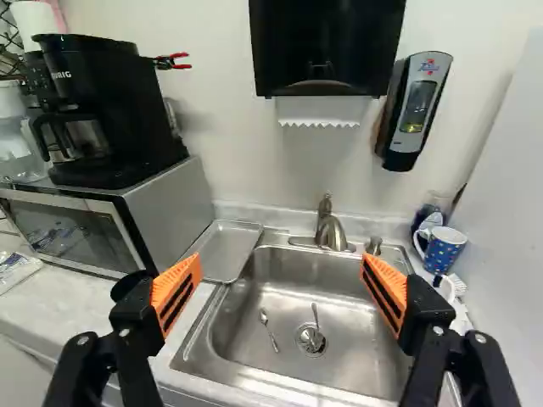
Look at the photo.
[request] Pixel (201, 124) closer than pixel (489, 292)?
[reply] no
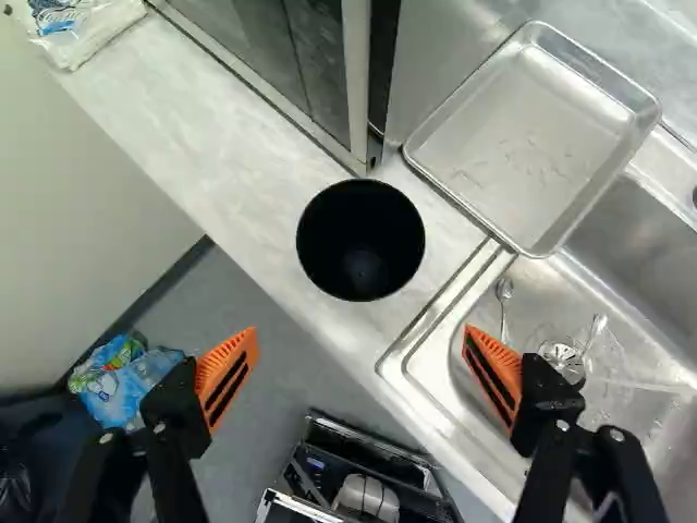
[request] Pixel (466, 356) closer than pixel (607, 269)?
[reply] yes
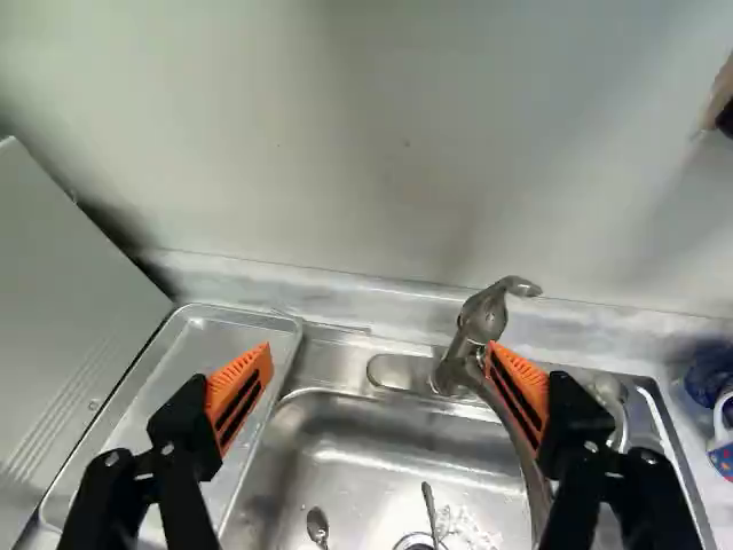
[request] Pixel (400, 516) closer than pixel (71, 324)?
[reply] no
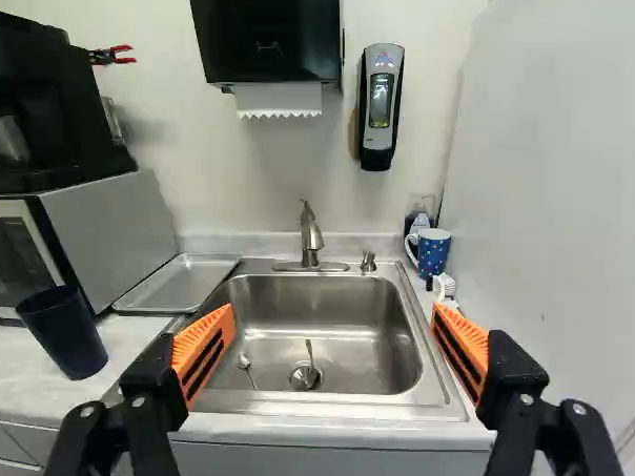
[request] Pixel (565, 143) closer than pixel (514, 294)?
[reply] yes
